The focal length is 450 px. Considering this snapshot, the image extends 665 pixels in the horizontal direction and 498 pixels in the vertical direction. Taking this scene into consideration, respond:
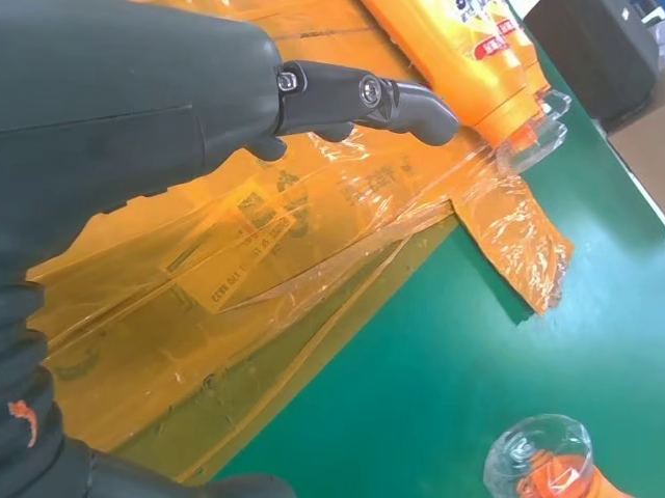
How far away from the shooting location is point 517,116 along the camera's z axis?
359 millimetres

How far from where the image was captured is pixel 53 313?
0.164 metres

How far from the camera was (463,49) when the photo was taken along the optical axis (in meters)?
0.351

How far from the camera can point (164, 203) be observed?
8.26 inches

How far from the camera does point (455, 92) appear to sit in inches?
14.20

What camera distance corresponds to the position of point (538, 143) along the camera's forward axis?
367 mm

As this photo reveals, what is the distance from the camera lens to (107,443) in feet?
0.517
